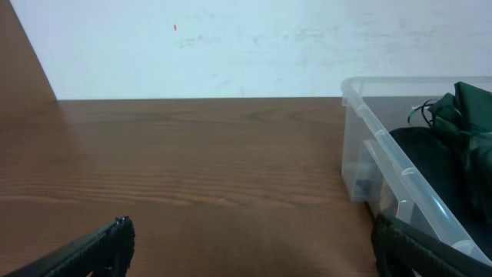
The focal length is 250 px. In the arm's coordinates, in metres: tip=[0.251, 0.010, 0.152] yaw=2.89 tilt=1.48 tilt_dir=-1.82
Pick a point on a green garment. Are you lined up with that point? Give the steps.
Green garment: pixel (462, 111)
Spot straight below the gripper: below the picture
Gap right in the picture ≈ 0.201 m
Gap up in the picture ≈ 0.149 m
Picture right, in the arm's axes = (cos(yaw), sin(yaw)) = (cos(2.89), sin(2.89)) = (-0.969, 0.249)
Picture up, in the arm's axes = (-sin(yaw), cos(yaw)) = (-0.249, -0.969)
Move = gap right * picture right + gap up * picture up = 0.201 * (-0.969, 0.249) + 0.149 * (-0.249, -0.969) = (-0.232, -0.094) m
Target = tip + move = (0.251, 0.010) + (-0.232, -0.094) = (0.019, -0.084) m
Length of the move = sqrt((-0.232)^2 + (-0.094)^2) = 0.250 m
Lined up (within 0.02 m)? 0.250 >= 0.02, so no
